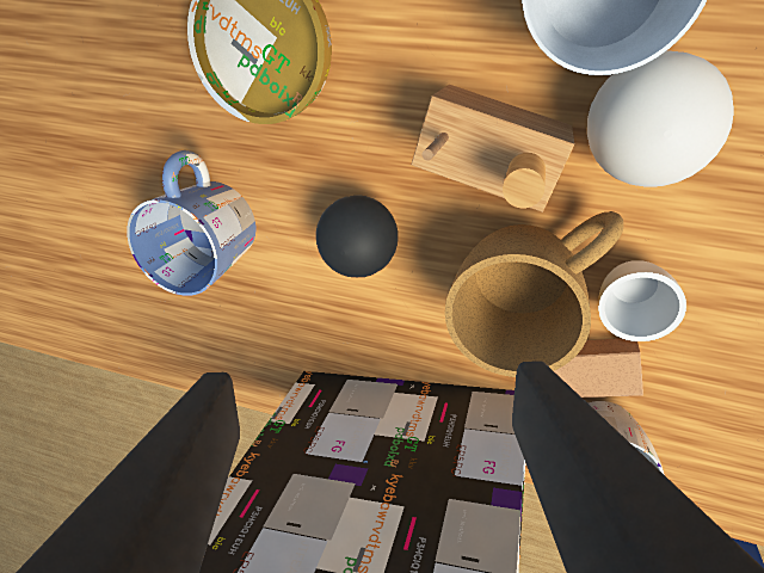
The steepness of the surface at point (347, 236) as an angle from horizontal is 23 deg.
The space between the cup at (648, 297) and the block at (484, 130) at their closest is 6.6 cm.
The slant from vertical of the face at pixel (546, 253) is 0 deg.
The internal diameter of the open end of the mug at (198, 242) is 6.9 cm.
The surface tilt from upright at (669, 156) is 69 deg.
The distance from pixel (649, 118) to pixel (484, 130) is 7.8 cm.
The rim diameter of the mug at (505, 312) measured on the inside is 7.5 cm.
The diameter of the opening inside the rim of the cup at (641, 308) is 4.1 cm.
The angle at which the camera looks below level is 58 deg.
